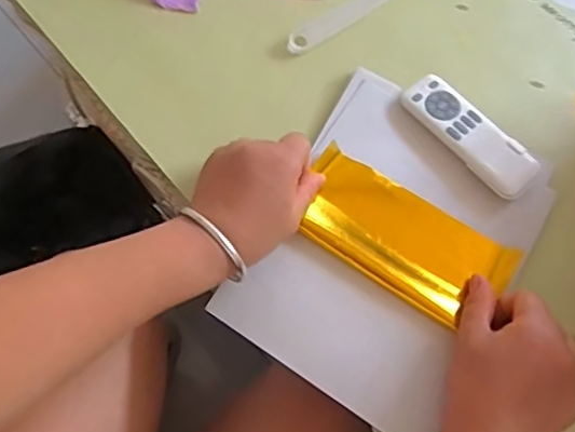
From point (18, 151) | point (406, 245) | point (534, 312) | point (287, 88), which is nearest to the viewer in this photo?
point (534, 312)

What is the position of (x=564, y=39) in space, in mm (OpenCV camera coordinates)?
(273, -174, 590)

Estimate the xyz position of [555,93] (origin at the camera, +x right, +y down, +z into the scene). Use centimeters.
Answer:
(24.8, -11.5, 56.1)

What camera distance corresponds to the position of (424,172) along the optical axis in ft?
1.701

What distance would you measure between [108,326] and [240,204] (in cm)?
11.6

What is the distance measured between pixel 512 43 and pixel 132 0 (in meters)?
0.374

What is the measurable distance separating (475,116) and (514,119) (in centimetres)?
5.1

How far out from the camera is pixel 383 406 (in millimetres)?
440

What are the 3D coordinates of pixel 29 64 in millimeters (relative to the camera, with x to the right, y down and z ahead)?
(-459, -270, 1048)

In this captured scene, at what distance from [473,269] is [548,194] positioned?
0.096 m

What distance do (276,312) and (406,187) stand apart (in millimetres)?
153

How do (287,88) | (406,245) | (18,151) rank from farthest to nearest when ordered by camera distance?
(18,151) > (287,88) > (406,245)

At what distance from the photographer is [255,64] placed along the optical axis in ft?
1.817

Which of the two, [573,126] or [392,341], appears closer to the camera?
[392,341]

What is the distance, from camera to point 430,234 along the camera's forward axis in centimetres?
49.7

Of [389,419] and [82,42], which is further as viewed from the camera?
[82,42]

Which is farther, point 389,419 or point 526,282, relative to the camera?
point 526,282

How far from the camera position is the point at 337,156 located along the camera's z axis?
49.9 cm

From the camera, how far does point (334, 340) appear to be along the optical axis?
458 millimetres

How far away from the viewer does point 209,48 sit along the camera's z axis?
0.560 m

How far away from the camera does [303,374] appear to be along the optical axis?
448 millimetres

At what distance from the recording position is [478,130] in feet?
1.694

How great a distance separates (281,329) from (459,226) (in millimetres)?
166
